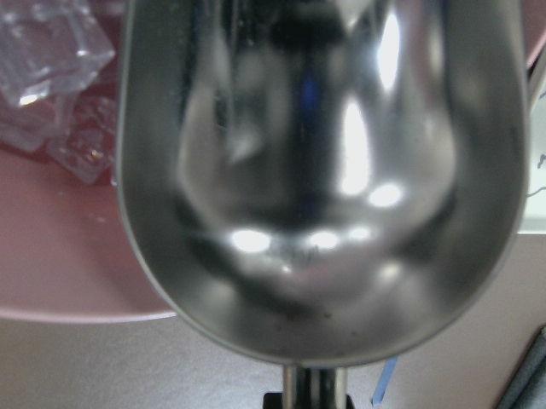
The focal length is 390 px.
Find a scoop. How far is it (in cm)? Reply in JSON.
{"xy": [321, 153], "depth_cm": 11.2}
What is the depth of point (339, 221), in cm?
10.7
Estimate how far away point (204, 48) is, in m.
0.113
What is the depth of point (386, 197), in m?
0.108
